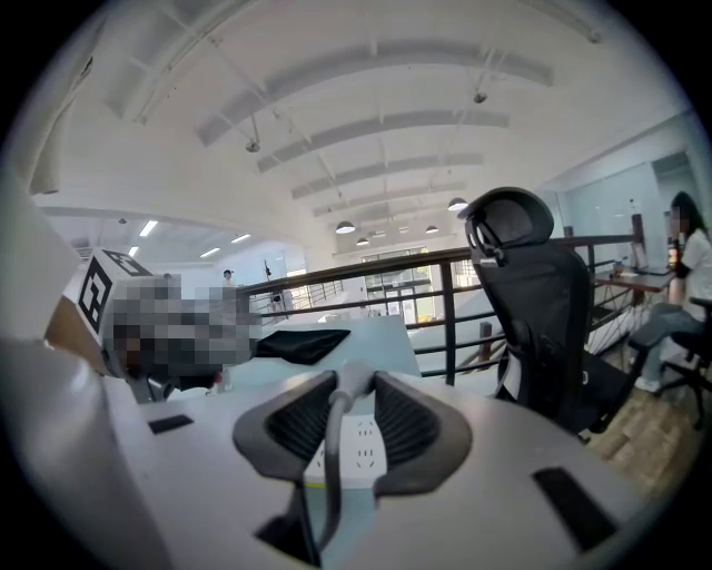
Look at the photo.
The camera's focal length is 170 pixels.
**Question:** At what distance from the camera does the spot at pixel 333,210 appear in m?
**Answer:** 5.40 m

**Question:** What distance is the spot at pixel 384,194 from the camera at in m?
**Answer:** 4.92 m

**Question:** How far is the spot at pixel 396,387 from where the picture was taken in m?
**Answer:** 0.08 m

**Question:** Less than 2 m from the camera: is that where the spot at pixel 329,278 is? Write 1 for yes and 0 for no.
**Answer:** 1

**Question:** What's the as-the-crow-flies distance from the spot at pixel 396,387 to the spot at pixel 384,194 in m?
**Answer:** 5.74 m

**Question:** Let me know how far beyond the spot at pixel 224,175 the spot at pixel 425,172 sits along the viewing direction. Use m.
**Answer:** 1.51 m

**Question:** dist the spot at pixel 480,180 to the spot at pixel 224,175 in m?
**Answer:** 6.67 m

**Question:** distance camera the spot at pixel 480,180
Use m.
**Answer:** 3.97 m

